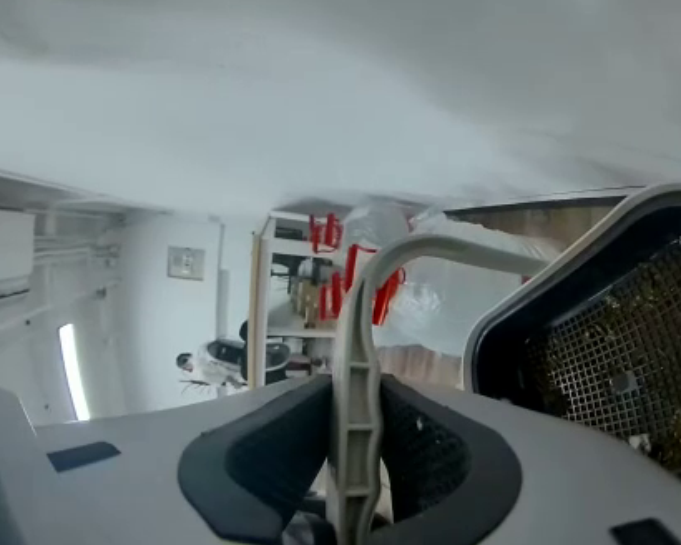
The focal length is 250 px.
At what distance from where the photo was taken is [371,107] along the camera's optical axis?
0.936ft

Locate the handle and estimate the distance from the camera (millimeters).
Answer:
[356, 397], 99 millimeters

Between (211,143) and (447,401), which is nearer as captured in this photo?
(447,401)

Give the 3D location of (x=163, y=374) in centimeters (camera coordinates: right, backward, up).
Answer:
(-248.4, -306.0, -146.5)

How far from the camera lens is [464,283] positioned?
0.406m

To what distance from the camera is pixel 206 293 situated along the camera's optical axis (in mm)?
3052

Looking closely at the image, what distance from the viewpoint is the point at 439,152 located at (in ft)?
1.291

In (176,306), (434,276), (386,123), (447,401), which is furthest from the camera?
(176,306)

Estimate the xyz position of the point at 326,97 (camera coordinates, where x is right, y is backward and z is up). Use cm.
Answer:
(-2.0, -27.5, 22.1)

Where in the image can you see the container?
(666, 348)

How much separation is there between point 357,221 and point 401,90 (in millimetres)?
539

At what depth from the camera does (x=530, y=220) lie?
2.023 ft

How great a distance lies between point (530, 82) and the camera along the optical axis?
6.58 inches

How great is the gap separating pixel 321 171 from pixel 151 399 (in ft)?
13.984

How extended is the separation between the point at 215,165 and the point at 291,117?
40.9cm

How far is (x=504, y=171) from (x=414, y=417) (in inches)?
20.14

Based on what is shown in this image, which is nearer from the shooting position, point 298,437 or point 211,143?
point 298,437

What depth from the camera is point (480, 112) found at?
9.65 inches

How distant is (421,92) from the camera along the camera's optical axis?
23.5 centimetres
